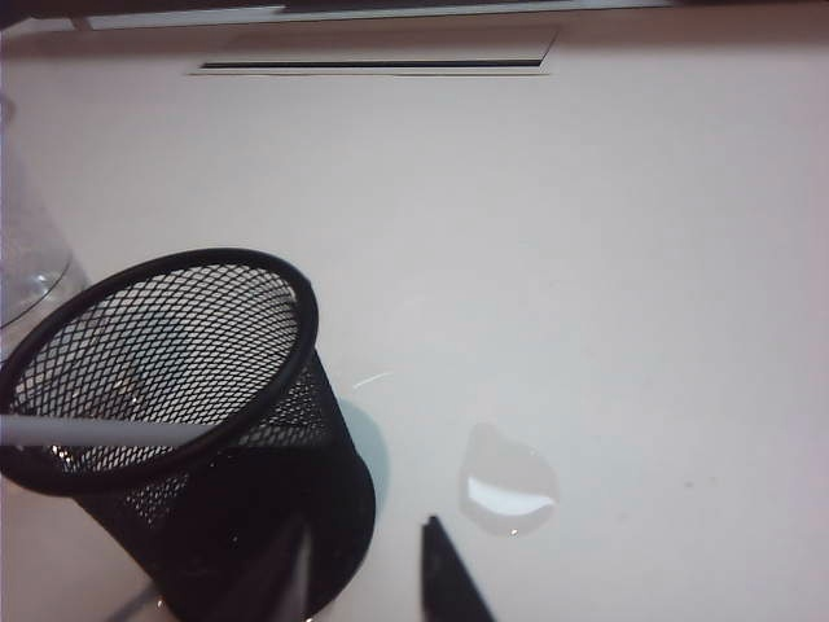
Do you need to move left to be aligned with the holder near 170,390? yes
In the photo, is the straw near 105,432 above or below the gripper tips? above
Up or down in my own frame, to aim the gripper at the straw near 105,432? down
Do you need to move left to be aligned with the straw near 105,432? yes
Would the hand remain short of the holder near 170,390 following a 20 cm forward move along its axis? no
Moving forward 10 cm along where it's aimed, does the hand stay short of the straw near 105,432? no
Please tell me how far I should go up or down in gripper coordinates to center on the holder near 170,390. down by 5.9 cm
